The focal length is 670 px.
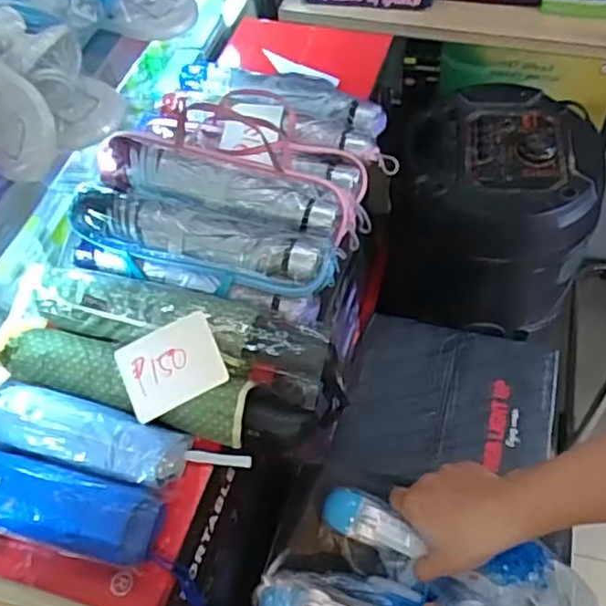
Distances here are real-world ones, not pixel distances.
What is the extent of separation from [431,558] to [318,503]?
15.8 cm

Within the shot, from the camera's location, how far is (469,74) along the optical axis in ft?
3.907

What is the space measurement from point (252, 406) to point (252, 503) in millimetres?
176

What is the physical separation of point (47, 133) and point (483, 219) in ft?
1.629

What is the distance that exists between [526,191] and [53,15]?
1.828 ft

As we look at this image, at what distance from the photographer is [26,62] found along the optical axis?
0.536 m

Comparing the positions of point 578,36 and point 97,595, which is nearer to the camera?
point 97,595

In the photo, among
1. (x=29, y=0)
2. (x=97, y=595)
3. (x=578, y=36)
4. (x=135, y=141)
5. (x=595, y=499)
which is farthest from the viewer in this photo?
(x=578, y=36)

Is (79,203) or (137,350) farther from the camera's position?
(79,203)

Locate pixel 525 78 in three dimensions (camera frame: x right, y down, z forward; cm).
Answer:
(39.3, -39.6, 116.9)

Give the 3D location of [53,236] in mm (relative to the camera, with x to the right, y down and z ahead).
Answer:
(-295, -78, 794)

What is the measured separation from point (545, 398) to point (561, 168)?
30.0cm

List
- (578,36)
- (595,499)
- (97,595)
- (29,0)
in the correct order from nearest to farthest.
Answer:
(595,499) → (97,595) → (29,0) → (578,36)

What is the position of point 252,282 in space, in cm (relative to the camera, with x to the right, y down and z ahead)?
(-4.5, -1.8, 59.1)

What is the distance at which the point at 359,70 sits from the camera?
950mm

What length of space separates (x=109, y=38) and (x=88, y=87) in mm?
110

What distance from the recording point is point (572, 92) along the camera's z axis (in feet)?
3.843

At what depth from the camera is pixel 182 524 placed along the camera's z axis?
556 millimetres

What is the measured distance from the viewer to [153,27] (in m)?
0.678

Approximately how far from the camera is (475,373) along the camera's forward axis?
2.987 feet

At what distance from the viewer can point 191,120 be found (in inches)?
28.67

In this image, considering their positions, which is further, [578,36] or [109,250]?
[578,36]

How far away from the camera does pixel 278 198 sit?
2.055 feet
